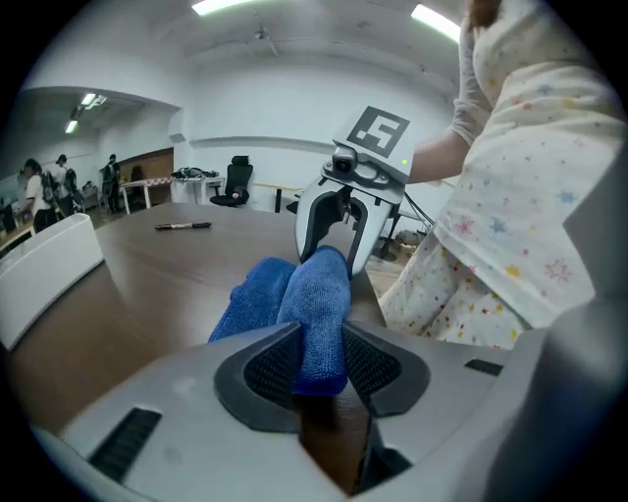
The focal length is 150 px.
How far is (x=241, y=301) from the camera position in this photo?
0.474 feet

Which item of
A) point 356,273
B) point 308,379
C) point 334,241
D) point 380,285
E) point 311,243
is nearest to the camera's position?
point 308,379

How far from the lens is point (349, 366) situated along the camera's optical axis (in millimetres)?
93

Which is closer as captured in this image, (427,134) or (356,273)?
(356,273)

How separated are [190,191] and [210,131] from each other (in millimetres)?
1128

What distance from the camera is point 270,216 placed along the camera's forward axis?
46.4 centimetres

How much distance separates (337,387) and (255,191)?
9.293 ft

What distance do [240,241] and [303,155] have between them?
241.5cm

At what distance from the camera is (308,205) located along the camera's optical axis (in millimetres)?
178

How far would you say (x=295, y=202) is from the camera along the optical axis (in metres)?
2.229

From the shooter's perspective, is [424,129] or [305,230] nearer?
[305,230]

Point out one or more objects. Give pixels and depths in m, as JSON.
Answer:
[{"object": "thick roll", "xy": [317, 304], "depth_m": 0.120}]

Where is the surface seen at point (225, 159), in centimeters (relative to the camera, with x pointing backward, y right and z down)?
(-214.6, -163.9, -164.3)

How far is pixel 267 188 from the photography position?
2402 mm

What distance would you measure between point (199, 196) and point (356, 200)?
10.040ft

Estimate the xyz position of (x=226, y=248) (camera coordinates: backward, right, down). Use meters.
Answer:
(-0.250, -0.168, -0.005)

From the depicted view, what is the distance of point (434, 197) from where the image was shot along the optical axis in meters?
2.255

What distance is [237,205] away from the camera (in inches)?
92.86
